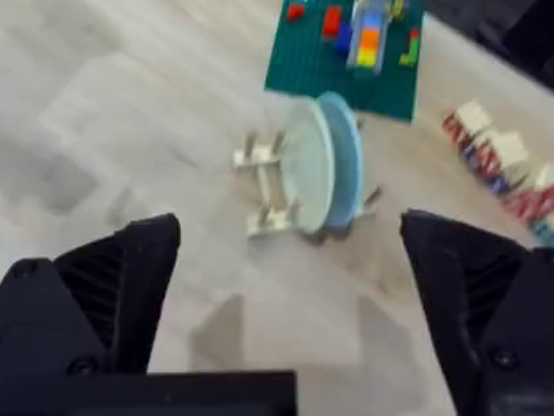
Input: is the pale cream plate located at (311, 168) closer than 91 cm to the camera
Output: Yes
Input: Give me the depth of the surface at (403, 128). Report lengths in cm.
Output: Approximately 50.8 cm.
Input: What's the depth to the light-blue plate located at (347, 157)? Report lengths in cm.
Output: Around 37.4 cm.
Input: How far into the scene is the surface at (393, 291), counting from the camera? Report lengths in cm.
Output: Roughly 45.5 cm from the viewpoint.
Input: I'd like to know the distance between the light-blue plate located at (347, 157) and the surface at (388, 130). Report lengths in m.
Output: Around 0.151 m.
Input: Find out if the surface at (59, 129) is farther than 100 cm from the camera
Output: No
